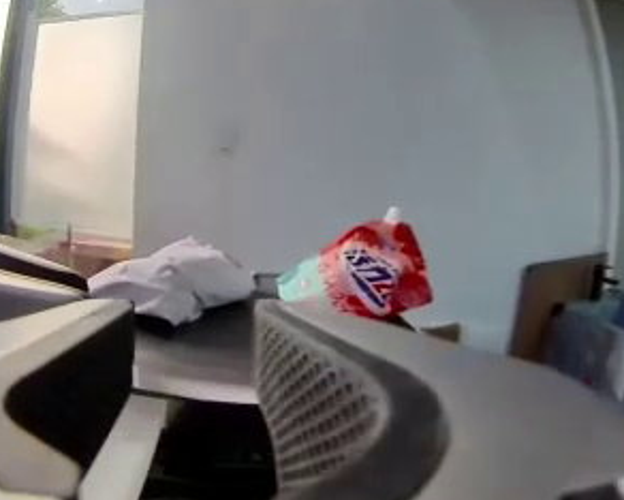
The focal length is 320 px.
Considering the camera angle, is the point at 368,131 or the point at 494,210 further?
the point at 494,210

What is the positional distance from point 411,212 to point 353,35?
0.751 meters

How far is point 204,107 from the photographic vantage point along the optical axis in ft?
3.629

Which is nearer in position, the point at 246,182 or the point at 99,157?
the point at 246,182

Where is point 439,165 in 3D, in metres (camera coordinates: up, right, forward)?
(0.318, 0.534, 1.348)

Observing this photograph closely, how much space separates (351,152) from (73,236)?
147.3cm

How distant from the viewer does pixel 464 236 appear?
1.441 m

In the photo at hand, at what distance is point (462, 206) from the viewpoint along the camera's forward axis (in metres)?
1.410

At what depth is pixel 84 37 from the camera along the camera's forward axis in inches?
45.85

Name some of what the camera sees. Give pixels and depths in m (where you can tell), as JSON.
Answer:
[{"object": "red detergent pouch", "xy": [364, 266], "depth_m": 0.632}, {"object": "drawer", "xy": [114, 471]}]

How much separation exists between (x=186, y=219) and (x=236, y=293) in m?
0.671

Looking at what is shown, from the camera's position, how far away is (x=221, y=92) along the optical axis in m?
1.105

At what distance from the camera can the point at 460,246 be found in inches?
57.00

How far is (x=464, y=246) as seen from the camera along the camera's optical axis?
1.452 meters

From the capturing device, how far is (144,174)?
1113 millimetres

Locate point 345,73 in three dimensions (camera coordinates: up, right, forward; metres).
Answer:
(0.674, 0.166, 1.184)

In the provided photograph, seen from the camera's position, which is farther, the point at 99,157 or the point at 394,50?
the point at 99,157

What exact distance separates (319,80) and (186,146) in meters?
0.591
